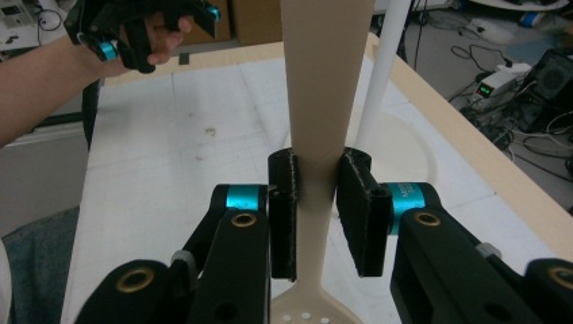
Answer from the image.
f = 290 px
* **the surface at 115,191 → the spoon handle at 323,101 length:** 372 millimeters
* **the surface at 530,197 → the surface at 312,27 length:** 445 millimeters
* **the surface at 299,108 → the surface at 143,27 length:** 347 millimeters
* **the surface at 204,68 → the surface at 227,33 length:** 1501 millimeters
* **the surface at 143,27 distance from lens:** 346 millimeters
